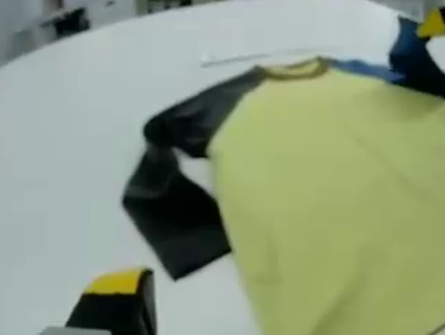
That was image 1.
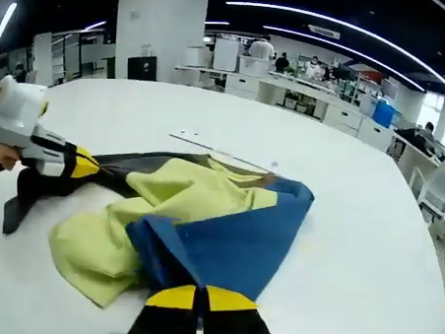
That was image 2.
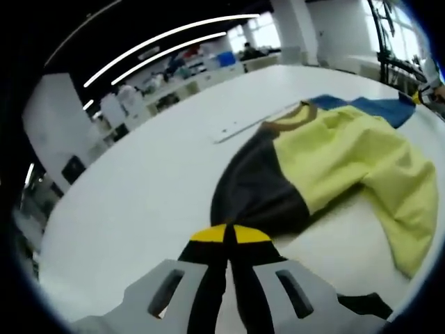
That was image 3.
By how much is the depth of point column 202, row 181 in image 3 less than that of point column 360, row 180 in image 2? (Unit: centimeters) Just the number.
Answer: 24.4
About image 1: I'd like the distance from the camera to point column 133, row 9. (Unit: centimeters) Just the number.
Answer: 194.1
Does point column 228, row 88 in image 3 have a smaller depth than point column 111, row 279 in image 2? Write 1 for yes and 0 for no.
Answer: 0
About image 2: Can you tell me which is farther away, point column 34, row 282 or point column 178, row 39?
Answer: point column 178, row 39
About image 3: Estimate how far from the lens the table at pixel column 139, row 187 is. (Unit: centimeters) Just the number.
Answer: 26.0
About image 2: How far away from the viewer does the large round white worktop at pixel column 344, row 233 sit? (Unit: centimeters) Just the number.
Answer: 28.4
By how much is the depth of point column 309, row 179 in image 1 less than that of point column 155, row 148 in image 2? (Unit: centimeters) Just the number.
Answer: 15.2
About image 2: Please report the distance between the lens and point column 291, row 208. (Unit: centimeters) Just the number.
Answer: 25.3
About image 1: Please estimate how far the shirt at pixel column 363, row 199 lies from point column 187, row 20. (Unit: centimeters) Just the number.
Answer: 76.5
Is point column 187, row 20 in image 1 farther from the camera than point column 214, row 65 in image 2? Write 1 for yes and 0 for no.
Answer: 0
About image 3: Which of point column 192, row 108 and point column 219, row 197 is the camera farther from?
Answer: point column 192, row 108
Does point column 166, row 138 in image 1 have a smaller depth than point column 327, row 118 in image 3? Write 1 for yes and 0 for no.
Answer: 0
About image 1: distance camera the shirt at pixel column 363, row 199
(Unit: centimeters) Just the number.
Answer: 23.8
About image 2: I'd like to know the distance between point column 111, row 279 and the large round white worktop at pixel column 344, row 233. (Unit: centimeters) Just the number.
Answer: 33.1
